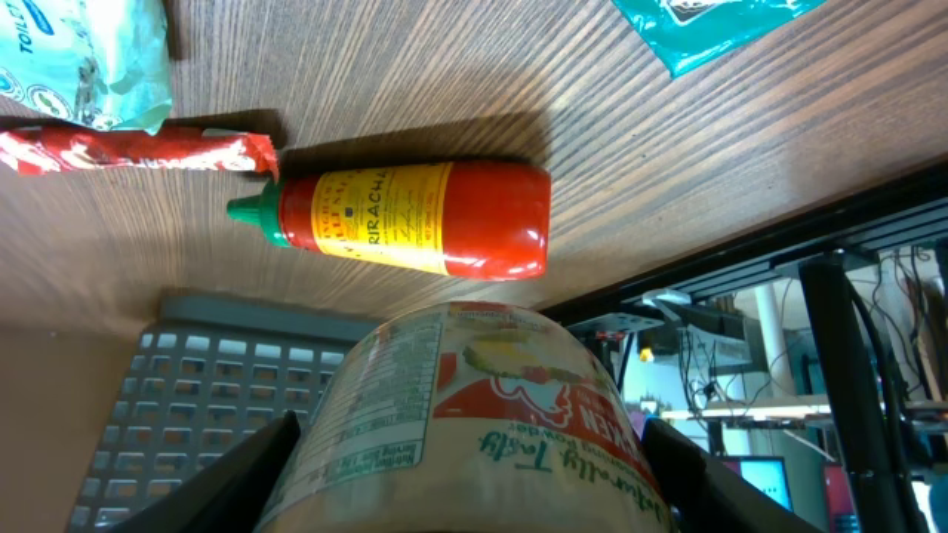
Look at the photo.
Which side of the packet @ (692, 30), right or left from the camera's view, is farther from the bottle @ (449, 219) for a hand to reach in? right
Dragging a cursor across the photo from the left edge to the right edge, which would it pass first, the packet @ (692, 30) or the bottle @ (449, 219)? the bottle
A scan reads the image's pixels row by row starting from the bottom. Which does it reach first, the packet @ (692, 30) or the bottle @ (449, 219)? the bottle
